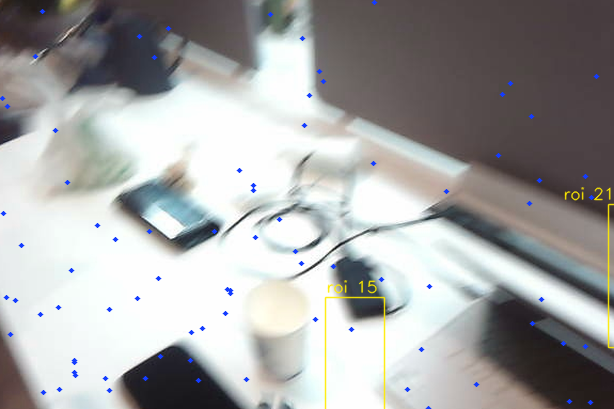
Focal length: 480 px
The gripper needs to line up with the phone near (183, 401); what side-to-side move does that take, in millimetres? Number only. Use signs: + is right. -128
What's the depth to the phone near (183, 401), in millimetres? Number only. 480
